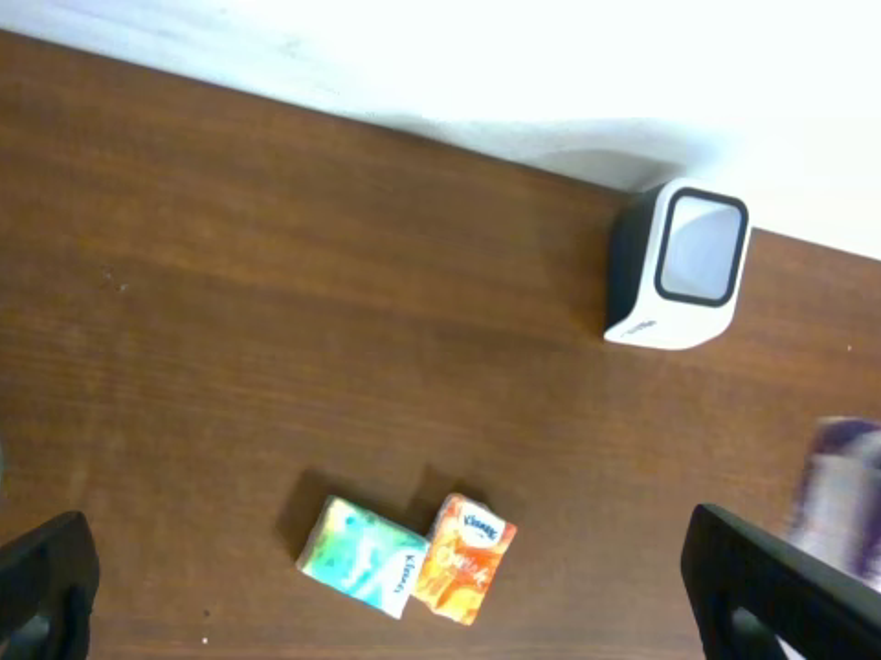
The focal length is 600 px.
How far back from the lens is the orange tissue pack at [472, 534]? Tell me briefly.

Somewhere near 41 cm.

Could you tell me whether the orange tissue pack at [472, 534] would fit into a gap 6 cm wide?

yep

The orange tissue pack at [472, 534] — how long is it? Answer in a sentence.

It comes to about 7 cm.

